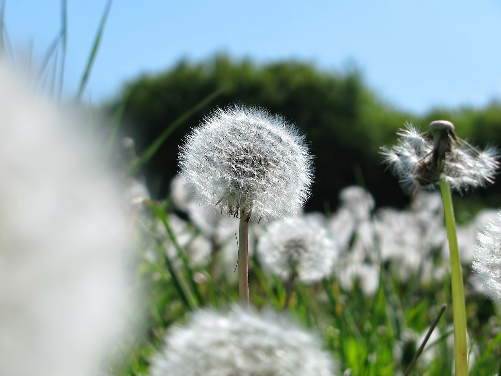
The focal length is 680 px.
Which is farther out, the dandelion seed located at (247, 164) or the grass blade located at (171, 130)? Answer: the grass blade
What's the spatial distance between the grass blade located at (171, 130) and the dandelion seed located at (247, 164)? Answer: around 0.113 meters
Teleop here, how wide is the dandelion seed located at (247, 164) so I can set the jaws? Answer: around 0.044 meters
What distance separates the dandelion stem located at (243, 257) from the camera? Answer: around 0.196 meters
